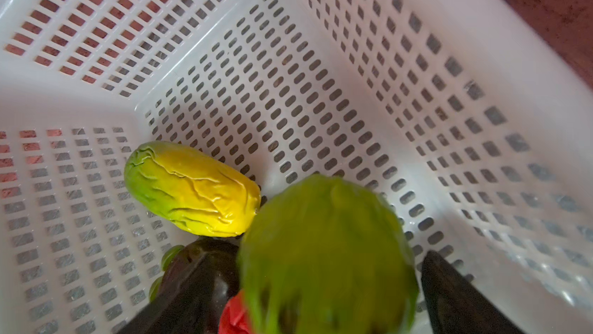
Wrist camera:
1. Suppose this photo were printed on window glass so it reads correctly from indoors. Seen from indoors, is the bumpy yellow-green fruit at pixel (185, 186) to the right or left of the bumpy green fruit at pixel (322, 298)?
left
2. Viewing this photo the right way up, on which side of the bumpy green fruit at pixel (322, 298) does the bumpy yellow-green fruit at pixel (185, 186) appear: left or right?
left
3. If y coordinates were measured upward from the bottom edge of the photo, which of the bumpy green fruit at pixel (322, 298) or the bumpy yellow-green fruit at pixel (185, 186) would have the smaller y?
the bumpy green fruit
